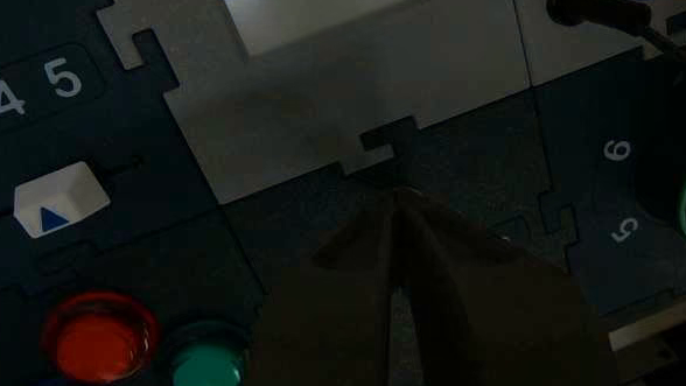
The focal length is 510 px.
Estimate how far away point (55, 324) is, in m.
0.142
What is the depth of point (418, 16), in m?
0.134
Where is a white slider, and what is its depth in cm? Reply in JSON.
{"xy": [60, 198], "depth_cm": 12.0}
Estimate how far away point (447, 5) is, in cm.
13.4
